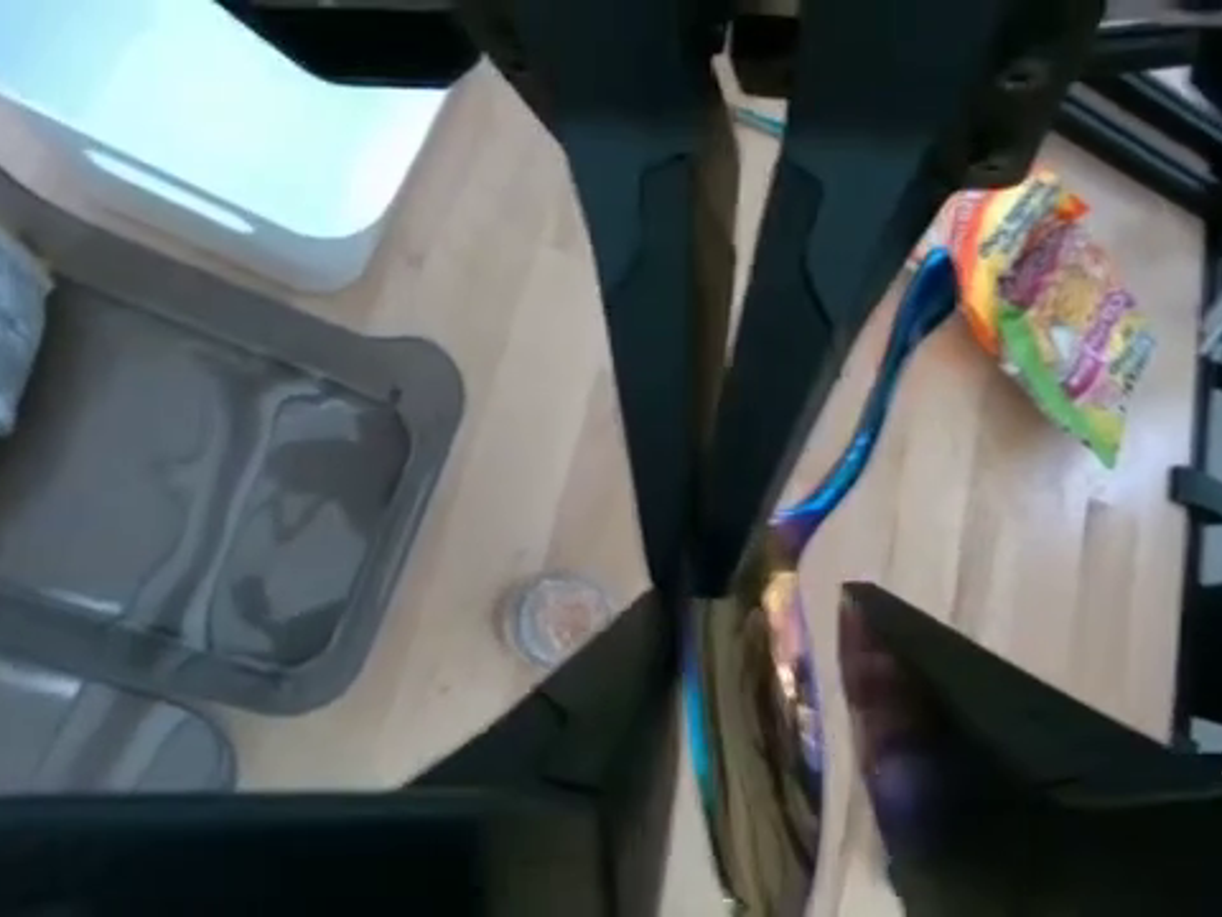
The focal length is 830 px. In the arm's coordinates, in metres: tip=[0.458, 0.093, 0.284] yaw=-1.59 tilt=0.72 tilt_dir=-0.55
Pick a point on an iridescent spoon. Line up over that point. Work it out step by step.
Iridescent spoon: at (749, 658)
Going straight down, the gripper lands at: (755, 610)
Gap right in the image ≈ -0.004 m
Gap up in the image ≈ -0.006 m
Image right, in the arm's axes = (cos(yaw), sin(yaw)) = (cos(-1.59), sin(-1.59)) = (-0.019, -1.000)
Image up, in the arm's axes = (-sin(yaw), cos(yaw)) = (1.000, -0.019)
Move = gap right × image right + gap up × image up = -0.004 × (-0.019, -1.000) + (-0.006) × (1.000, -0.019) = (-0.006, 0.004) m
Goal = tip + move = (0.458, 0.093) + (-0.006, 0.004) = (0.452, 0.097) m
Distance to move = √((-0.006)² + 0.004²) = 0.007 m
Lined up to begin with (within 0.02 m)? 0.007 < 0.02, so yes
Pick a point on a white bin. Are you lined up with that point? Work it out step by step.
White bin: at (245, 154)
Going straight down, the gripper lands at: (755, 610)
Gap right in the image ≈ -0.103 m
Gap up in the image ≈ 0.217 m
Image right, in the arm's axes = (cos(yaw), sin(yaw)) = (cos(-1.59), sin(-1.59)) = (-0.019, -1.000)
Image up, in the arm's axes = (-sin(yaw), cos(yaw)) = (1.000, -0.019)
Move = gap right × image right + gap up × image up = -0.103 × (-0.019, -1.000) + 0.217 × (1.000, -0.019) = (0.219, 0.099) m
Goal = tip + move = (0.458, 0.093) + (0.219, 0.099) = (0.677, 0.192) m
Distance to move = √(0.219² + 0.099²) = 0.240 m
Lined up (within 0.02 m)? 0.240 ≥ 0.02, so no
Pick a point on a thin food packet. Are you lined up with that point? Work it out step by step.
Thin food packet: at (1047, 304)
Going straight down, the gripper lands at: (755, 610)
Gap right in the image ≈ 0.315 m
Gap up in the image ≈ 0.200 m
Image right, in the arm's axes = (cos(yaw), sin(yaw)) = (cos(-1.59), sin(-1.59)) = (-0.019, -1.000)
Image up, in the arm's axes = (-sin(yaw), cos(yaw)) = (1.000, -0.019)
Move = gap right × image right + gap up × image up = 0.315 × (-0.019, -1.000) + 0.200 × (1.000, -0.019) = (0.194, -0.319) m
Goal = tip + move = (0.458, 0.093) + (0.194, -0.319) = (0.652, -0.226) m
Distance to move = √(0.194² + (-0.319)²) = 0.373 m
Lined up (within 0.02 m)? 0.373 ≥ 0.02, so no
